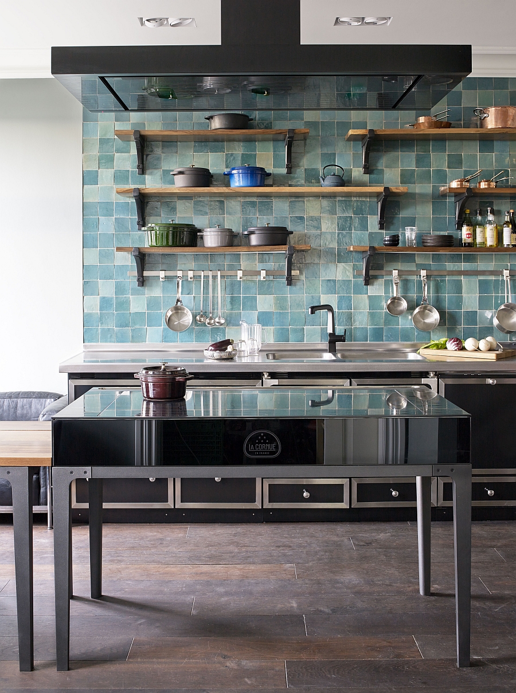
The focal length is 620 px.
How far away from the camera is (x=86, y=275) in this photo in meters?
4.12

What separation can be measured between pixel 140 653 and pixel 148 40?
3.27m

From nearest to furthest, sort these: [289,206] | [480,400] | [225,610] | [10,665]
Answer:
[10,665]
[225,610]
[480,400]
[289,206]

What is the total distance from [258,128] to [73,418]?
109 inches

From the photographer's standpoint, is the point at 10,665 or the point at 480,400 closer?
the point at 10,665

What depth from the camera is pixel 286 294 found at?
415 cm

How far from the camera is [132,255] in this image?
409cm

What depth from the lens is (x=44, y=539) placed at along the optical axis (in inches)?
126

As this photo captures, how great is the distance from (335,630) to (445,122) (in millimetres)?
3113

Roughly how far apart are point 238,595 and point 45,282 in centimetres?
257

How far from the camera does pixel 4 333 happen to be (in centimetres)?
421

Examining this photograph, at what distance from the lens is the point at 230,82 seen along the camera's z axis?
2102mm

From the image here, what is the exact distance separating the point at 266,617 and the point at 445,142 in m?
3.18

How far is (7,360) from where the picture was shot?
4.23 meters

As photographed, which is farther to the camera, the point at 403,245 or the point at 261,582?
the point at 403,245

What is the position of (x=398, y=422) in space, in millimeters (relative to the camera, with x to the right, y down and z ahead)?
(444, 240, 1960)

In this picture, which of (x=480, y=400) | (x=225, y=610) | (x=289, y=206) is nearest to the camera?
(x=225, y=610)

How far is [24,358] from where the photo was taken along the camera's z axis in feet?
13.9

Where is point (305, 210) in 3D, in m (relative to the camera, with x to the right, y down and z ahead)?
(0.31, -0.91, 4.12)

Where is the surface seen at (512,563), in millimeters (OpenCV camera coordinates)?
(1187, 1012, 2879)

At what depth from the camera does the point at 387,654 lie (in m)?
2.13

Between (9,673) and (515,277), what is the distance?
12.0 ft

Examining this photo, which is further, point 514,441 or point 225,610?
point 514,441
